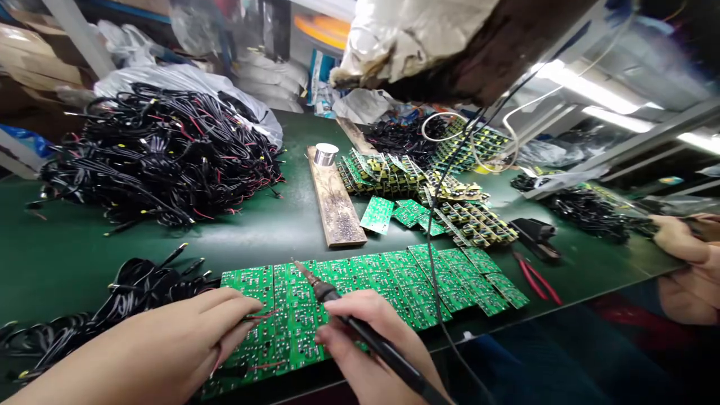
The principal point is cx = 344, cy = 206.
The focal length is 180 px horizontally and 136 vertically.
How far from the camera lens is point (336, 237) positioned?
347 mm

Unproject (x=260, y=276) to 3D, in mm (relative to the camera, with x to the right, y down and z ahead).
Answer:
(-122, 136, 258)

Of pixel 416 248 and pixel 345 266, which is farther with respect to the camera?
pixel 416 248

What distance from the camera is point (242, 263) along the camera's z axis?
0.945 feet

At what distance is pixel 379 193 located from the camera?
1.633 ft

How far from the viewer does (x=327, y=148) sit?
1.673ft

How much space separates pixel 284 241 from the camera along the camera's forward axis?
33.7 cm

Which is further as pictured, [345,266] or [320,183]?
[320,183]

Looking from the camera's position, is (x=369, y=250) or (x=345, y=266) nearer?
(x=345, y=266)

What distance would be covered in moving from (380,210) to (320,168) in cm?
24.7

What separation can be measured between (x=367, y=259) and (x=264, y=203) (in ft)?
0.89

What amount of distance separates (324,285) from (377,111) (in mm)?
2647

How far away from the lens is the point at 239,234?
1.068 ft

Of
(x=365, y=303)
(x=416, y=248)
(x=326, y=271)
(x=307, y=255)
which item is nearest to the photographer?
(x=365, y=303)

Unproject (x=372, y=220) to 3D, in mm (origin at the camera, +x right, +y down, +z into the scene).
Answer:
(64, 44, 406)

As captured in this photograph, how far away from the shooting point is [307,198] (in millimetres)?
442

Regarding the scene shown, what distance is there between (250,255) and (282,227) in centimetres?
8.7

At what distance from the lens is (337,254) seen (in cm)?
35.4

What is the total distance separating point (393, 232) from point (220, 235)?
0.37 m

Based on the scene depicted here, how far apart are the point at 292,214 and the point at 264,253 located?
0.12m

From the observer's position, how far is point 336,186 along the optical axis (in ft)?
1.56

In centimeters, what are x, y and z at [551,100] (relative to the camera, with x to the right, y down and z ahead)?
(82.4, -56.1, 70.5)

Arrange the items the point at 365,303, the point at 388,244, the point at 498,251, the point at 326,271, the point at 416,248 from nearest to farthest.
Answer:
the point at 365,303
the point at 326,271
the point at 416,248
the point at 388,244
the point at 498,251
